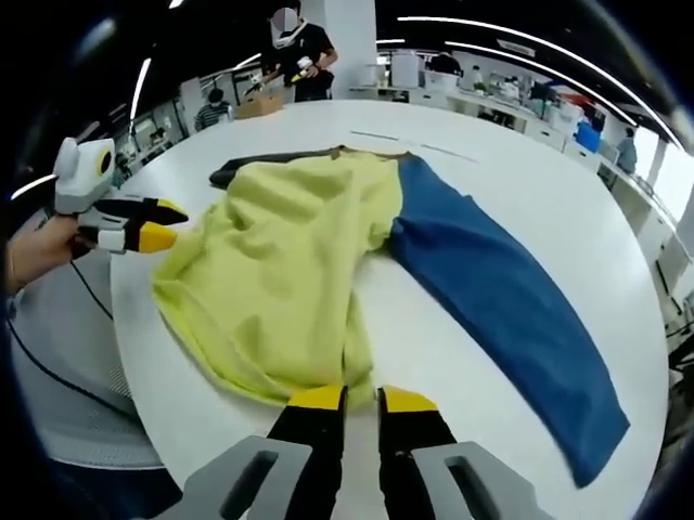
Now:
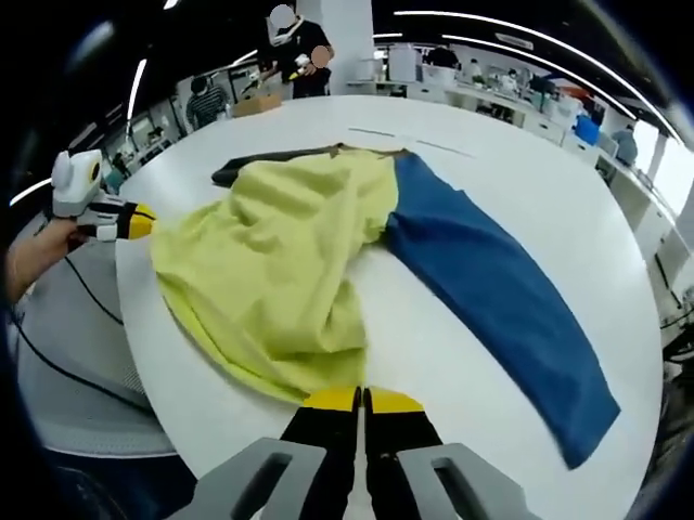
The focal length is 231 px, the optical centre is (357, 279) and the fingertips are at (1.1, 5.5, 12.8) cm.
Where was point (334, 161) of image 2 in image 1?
[335, 163]
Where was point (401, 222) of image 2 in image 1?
[406, 228]
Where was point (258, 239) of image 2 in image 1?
[253, 245]
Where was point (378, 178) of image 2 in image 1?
[382, 181]
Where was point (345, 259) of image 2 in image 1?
[349, 267]
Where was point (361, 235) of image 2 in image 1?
[365, 242]
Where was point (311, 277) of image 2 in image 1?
[310, 286]
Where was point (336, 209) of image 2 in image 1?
[337, 213]
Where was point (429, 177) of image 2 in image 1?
[435, 181]
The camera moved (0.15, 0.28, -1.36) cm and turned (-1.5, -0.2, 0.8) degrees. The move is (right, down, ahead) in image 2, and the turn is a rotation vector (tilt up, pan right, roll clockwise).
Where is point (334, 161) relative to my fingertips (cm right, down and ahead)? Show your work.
In image 1: (335, 163)
Lens distortion: small
With the camera's turn undone = (335, 163) rotated by (1.5, 0.2, -0.8) degrees = (334, 156)
Shift in y = 156 - 161 = -5 px, too small to triangulate
Estimated depth ≈ 24.6 cm
Right of the camera ≈ -2.8 cm
Down from the camera ≈ -13.9 cm
Offset = (right, down, depth) - fingertips = (-2.8, -13.9, 24.6) - (1.1, 5.5, 12.8) = (-3.9, -19.4, 11.8) cm
Between the fingers? no
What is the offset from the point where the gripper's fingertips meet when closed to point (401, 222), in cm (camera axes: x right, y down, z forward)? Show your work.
In image 1: (406, 228)
Lens distortion: small
With the camera's turn undone = (406, 228) rotated by (1.5, 0.2, -0.8) degrees = (406, 221)
Shift in x = 406 - 401 = 5 px, too small to triangulate
Estimated depth ≈ 20.5 cm
Right of the camera ≈ 4.0 cm
Down from the camera ≈ -5.2 cm
Offset = (right, down, depth) - fingertips = (4.0, -5.2, 20.5) - (1.1, 5.5, 12.8) = (2.9, -10.7, 7.7) cm
Between the fingers? no
